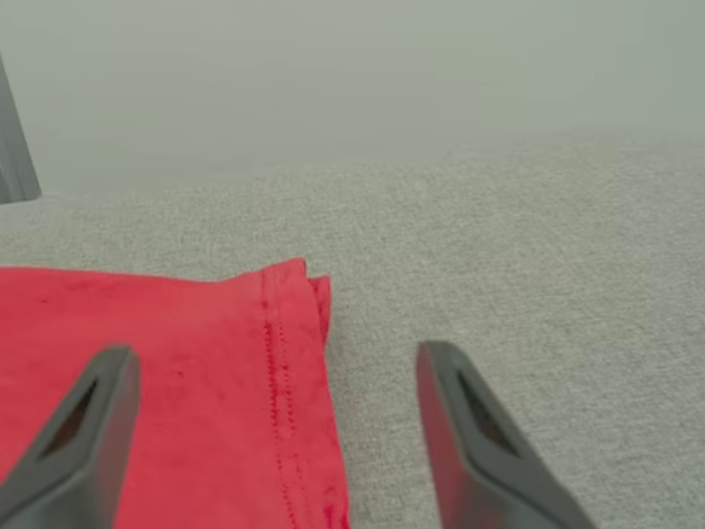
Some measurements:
Estimate the real-world distance between pixel (289, 195) and pixel (343, 330). Round it. Use a full sentence.
Answer: The distance separating pixel (289, 195) and pixel (343, 330) is roughly 5 in.
Give the depth of pixel (307, 202) relative to the camera. Round it. Use a full sentence.
Answer: Measured from the camera, pixel (307, 202) is 15 in away.
Range to pixel (449, 462)? Round it. Use a full sentence.
Answer: The camera's distance to pixel (449, 462) comes out to 3 in.
how far away is pixel (704, 460) from the camera in this shot
Round it. Use a full sentence.
Answer: The range from the camera to pixel (704, 460) is 9 in.
Please report the distance between the lens and pixel (289, 195). Round it. Use a full sentence.
Answer: Judging by eye, pixel (289, 195) is 15 in from the camera.
I want to know how far pixel (343, 330) is from the camera. Round it. Use a full sentence.
Answer: The depth at pixel (343, 330) is 11 in.
So how far away from us is pixel (196, 329) in this picture? Round it. Use a full sentence.
Answer: The image puts pixel (196, 329) at a depth of 9 in.
Distance of pixel (12, 282) from the lens? Round it. Use a full sentence.
Answer: The camera's distance to pixel (12, 282) comes out to 10 in.
